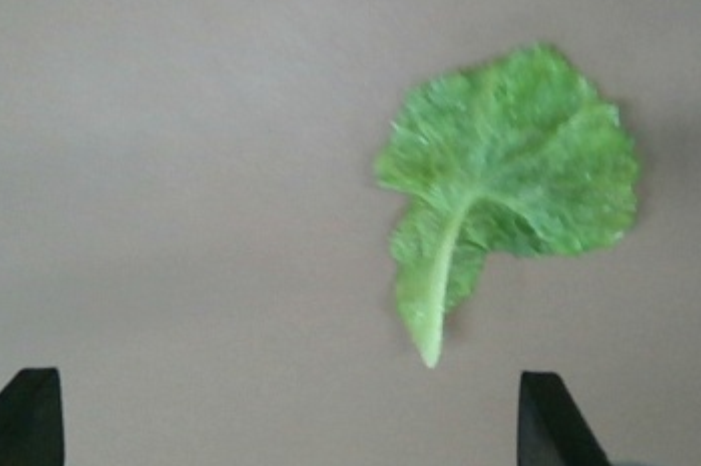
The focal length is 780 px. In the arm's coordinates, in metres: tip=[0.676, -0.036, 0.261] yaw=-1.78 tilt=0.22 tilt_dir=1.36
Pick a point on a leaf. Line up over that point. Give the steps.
Leaf: pixel (507, 153)
Spot straight below the gripper: (423, 198)
Error right in the image ≈ 0.044 m
Error up in the image ≈ 0.025 m
Image right, in the arm's axes = (cos(yaw), sin(yaw)) = (cos(-1.78), sin(-1.78)) = (-0.208, -0.978)
Image up, in the arm's axes = (-sin(yaw), cos(yaw)) = (0.978, -0.208)
Move = error right × image right + error up × image up = 0.044 × (-0.208, -0.978) + 0.025 × (0.978, -0.208) = (0.015, -0.048) m
Goal = tip + move = (0.676, -0.036) + (0.015, -0.048) = (0.691, -0.084) m
Distance to move = √(0.015² + (-0.048)²) = 0.050 m
Lined up before the move (within 0.02 m)? 0.050 ≥ 0.02, so no
